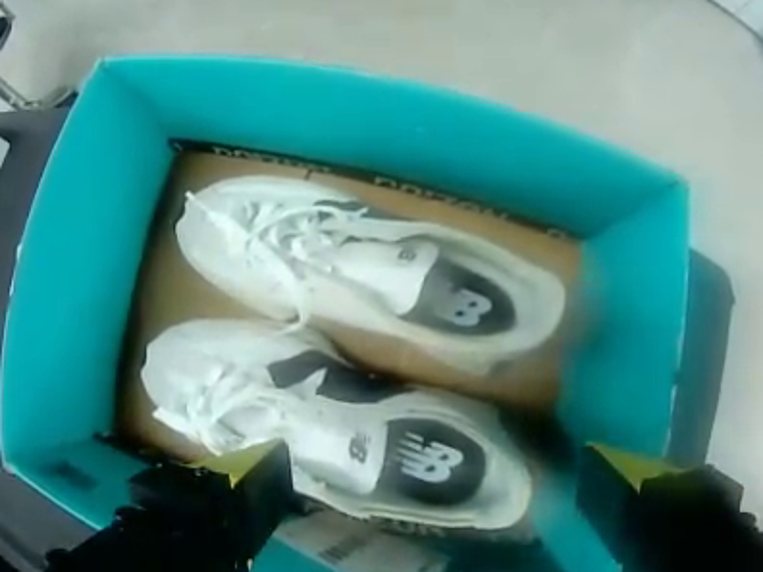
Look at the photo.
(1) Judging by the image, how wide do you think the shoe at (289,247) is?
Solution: about 2.8 inches
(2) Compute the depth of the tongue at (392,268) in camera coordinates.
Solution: about 9.2 inches
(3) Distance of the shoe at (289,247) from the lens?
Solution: about 9.2 inches
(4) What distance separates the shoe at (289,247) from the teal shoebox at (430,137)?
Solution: about 4.3 inches
